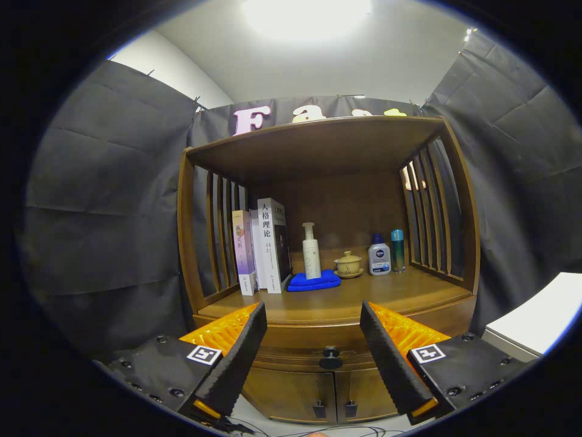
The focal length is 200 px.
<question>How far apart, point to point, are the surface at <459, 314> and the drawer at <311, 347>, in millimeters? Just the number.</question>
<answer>268</answer>
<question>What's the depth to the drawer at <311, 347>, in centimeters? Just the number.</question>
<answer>26.0</answer>
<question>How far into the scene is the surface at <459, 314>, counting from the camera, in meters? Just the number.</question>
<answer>0.206</answer>
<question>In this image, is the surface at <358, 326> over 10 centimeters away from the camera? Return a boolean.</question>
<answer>True</answer>
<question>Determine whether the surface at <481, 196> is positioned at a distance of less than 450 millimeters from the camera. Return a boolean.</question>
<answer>False</answer>
